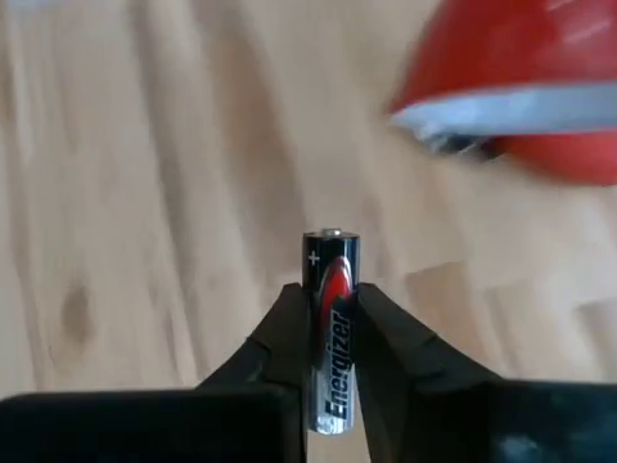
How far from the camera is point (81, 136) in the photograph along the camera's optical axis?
0.272 meters

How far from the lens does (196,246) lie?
255mm

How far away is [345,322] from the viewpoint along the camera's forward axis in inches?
3.79

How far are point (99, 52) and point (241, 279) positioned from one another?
7.61 inches

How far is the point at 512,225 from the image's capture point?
261mm

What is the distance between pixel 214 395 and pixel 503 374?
0.247 metres

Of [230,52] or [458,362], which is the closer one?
[458,362]

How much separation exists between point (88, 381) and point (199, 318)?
0.074 metres

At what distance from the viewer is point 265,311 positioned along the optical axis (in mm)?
247

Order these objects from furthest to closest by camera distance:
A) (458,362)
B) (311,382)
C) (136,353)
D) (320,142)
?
1. (320,142)
2. (136,353)
3. (311,382)
4. (458,362)

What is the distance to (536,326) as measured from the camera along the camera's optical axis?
0.247 meters

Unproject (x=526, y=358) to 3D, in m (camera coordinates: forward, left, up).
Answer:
(0.243, -0.125, -0.073)

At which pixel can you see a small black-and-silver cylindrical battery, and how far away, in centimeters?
(330, 337), 9.5 centimeters

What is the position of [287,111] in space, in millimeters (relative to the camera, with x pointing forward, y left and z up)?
(278, 14, 80)

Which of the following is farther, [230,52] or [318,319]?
[230,52]

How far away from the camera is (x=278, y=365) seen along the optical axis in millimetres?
64

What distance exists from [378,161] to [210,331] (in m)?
0.148

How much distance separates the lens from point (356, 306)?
0.305ft
